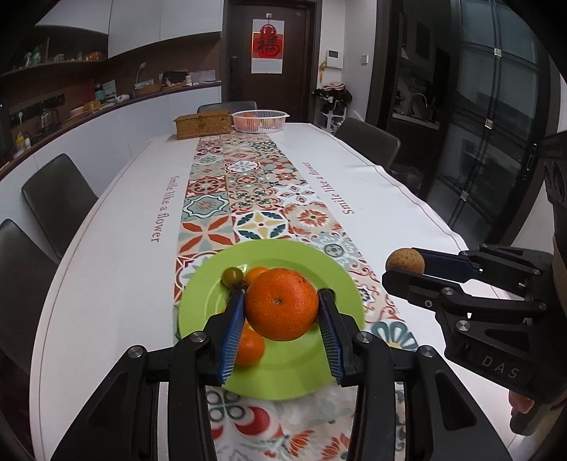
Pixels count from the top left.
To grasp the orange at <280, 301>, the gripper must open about 4 centimeters.
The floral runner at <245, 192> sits 47 centimeters from the camera.
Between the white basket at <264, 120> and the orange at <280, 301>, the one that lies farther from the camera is the white basket.
